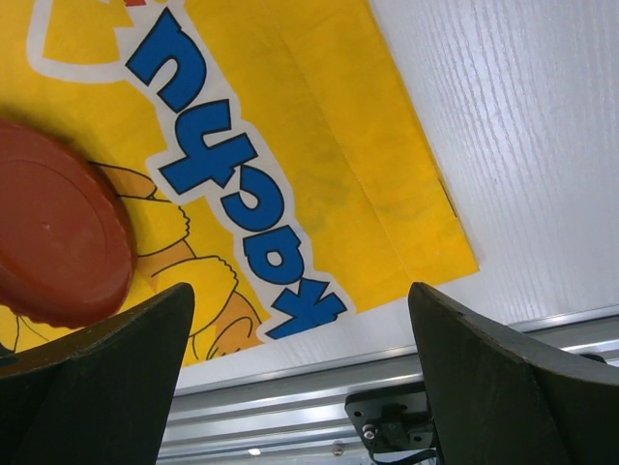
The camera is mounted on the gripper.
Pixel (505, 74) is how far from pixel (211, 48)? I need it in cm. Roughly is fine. roughly 16 cm
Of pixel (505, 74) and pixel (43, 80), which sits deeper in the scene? pixel (43, 80)
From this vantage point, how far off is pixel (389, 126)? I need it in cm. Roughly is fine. roughly 22 cm
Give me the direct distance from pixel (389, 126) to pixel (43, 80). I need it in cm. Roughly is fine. roughly 22 cm
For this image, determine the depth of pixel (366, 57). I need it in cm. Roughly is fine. roughly 20 cm
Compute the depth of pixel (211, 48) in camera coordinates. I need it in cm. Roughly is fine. roughly 21 cm
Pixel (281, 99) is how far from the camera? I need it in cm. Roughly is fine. roughly 22 cm
